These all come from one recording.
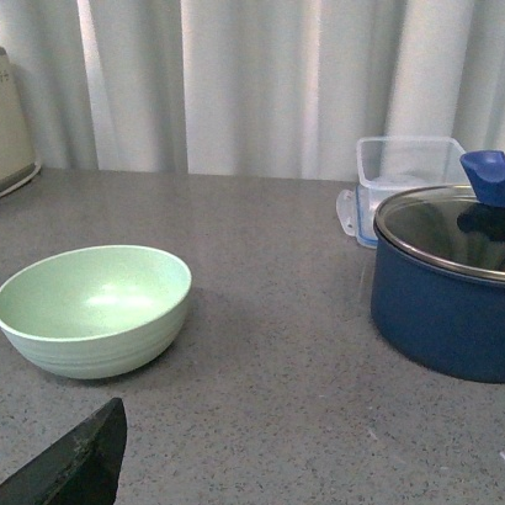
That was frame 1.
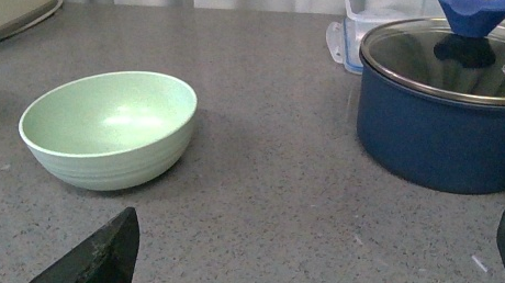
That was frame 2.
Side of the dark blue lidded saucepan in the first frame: right.
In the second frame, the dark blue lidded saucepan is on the right.
